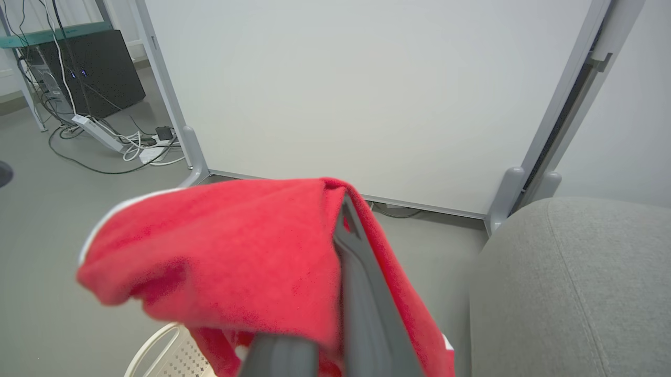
What's the camera depth reading for point (414, 137)? Report lengths in inches. roughly 24.8 inches
Depth-wise, point (443, 68) or point (565, 230): which comes first? point (565, 230)
If you measured from the camera, how much farther would point (141, 65) be than point (479, 328)? Report lengths in inches. roughly 79.7 inches
What depth would a depth sensor at the camera report for point (556, 241)? Report lengths in inches. roughly 12.0 inches
how far is it point (414, 137) to point (141, 65)
Report lengths in inches. roughly 114.9 inches
Give the 3D distance separating point (479, 328) and point (565, 230). Report lengths in inches. roughly 7.5 inches
How far does the camera sit from point (238, 85)? Report lengths in inches. roughly 26.9 inches
